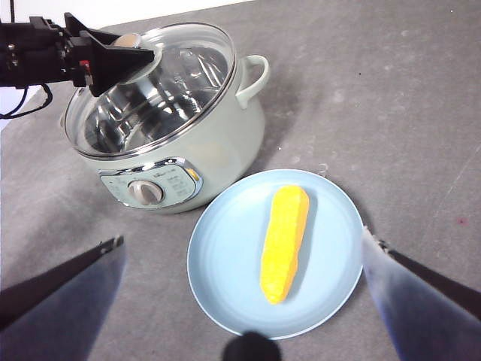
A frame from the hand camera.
Q: Which of these two is farther away from the gripper's fingertips: the corn located at column 285, row 241 or the steamer located at column 219, row 144?
A: the steamer
B: the corn
A: A: the steamer
Q: Which side should the gripper move toward to decrease its distance from the plate located at column 226, row 279?
A: right
B: left
A: B: left
Q: Does a forward move of 100 millimeters take the gripper's fingertips past the plate located at column 226, row 279?
A: No
B: Yes
A: A: No
Q: To be placed on the plate located at column 226, row 279, does the steamer located at column 219, row 144 have to go down or up in the frame?
A: down
B: up
A: A: down
